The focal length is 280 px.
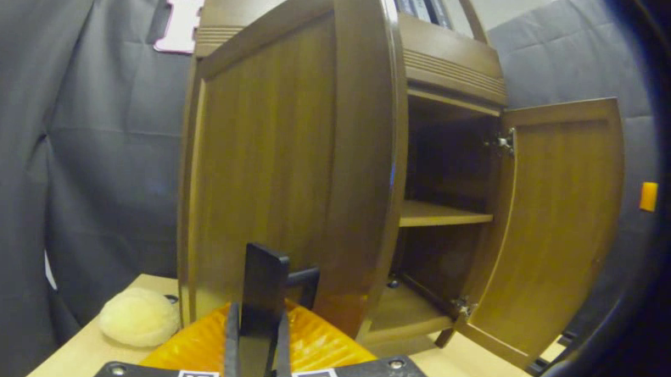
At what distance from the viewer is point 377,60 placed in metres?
0.116

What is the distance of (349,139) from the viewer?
0.425ft

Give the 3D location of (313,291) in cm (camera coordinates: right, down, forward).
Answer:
(-0.9, 6.5, 14.2)

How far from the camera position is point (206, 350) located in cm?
8.0

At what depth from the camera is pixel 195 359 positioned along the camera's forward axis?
2.85 inches

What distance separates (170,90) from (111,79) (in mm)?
191

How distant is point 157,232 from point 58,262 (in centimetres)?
38.5

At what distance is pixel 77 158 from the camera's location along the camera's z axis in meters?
0.488

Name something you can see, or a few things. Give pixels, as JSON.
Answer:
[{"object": "thin dark handle", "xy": [265, 310]}]

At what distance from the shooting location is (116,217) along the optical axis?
22.68 inches

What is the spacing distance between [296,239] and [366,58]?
0.116 metres

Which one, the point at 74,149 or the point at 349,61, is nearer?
the point at 349,61

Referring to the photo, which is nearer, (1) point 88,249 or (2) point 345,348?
(2) point 345,348

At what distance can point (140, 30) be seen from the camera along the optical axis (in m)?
0.520

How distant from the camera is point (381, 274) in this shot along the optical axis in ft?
0.401

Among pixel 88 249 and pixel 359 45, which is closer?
pixel 359 45

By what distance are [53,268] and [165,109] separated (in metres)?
0.702

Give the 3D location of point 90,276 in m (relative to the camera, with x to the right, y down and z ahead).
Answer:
(-0.726, 0.347, 0.548)
